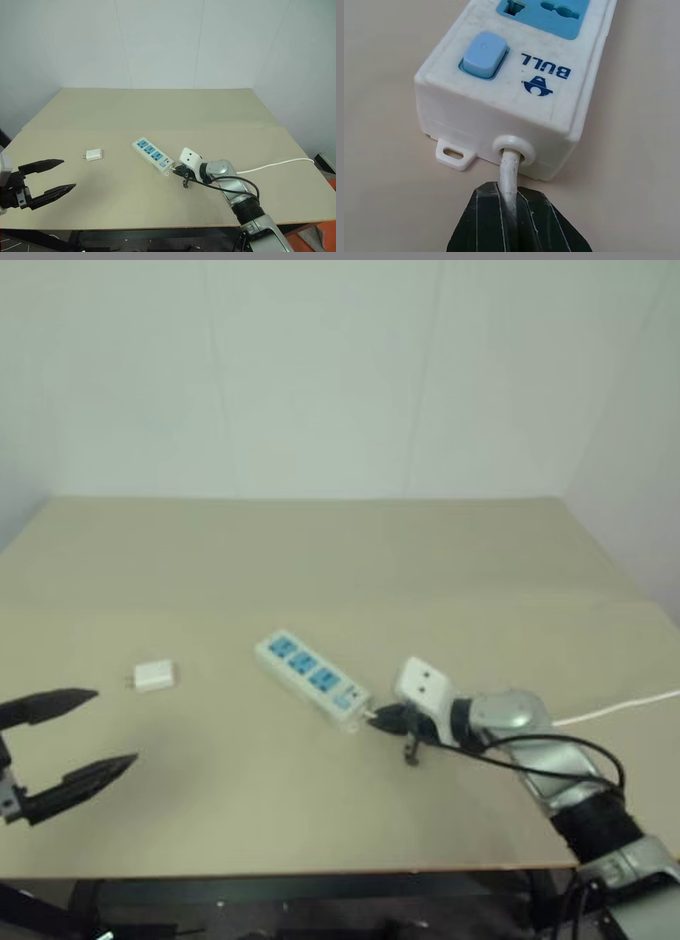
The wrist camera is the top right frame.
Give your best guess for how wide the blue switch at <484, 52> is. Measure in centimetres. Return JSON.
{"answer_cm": 1.3}
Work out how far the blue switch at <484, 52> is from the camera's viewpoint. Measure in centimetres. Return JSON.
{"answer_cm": 9.6}
